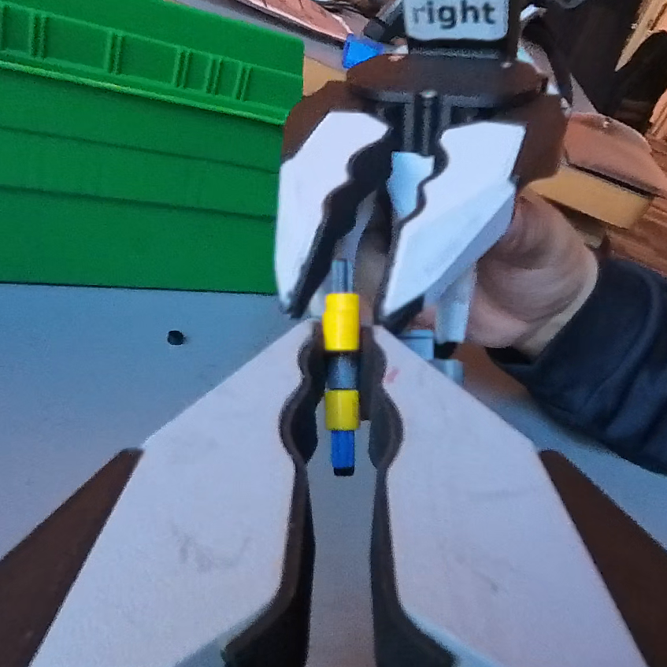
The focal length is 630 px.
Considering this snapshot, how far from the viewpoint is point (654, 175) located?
617mm

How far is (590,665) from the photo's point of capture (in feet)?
0.20

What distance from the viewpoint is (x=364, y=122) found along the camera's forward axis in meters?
0.23

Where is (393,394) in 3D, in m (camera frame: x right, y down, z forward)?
(0.010, 0.011, 0.106)

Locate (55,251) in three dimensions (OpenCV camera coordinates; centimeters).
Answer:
(-13.0, -3.7, 30.7)

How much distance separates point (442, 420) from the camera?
10.0cm

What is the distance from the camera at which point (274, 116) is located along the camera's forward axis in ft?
1.69

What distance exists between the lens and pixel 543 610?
68 millimetres

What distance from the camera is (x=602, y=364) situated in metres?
0.33

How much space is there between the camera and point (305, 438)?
0.11m

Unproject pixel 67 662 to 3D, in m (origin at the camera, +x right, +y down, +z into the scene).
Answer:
(-0.028, 0.034, 0.064)

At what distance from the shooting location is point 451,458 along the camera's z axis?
0.09m
